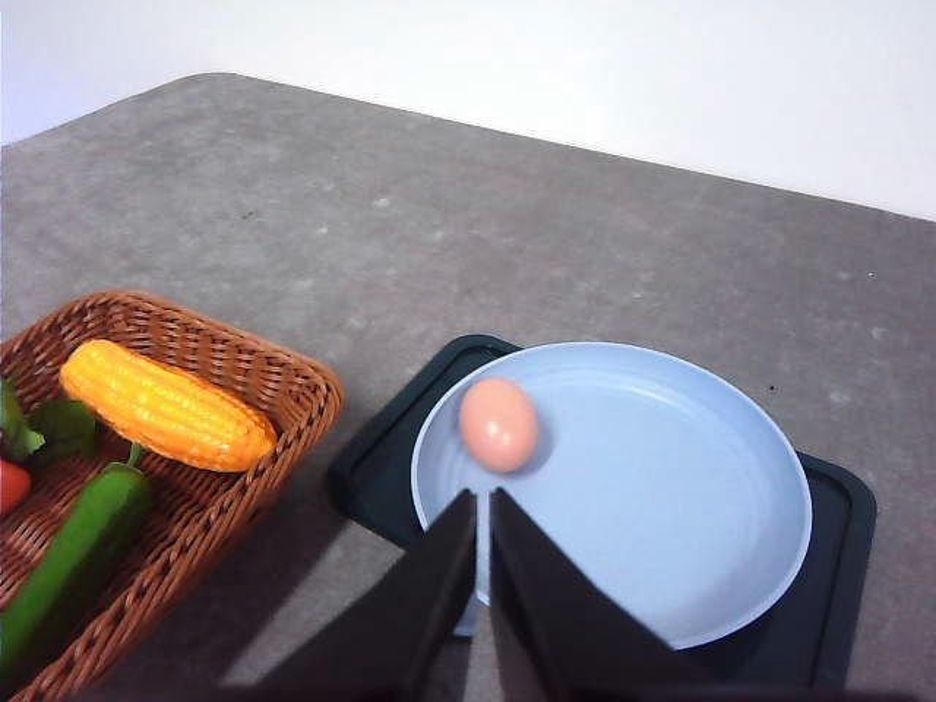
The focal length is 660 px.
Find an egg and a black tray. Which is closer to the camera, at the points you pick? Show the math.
Egg: at (499, 427), depth: about 34.8 cm
Black tray: at (797, 644), depth: about 30.0 cm
Comparison: 30.0 < 34.8
Closer to the camera: black tray
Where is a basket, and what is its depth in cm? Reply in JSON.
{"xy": [161, 574], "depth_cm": 26.4}
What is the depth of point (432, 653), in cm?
7.4
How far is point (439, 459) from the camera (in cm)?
36.3
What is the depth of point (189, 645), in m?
0.303
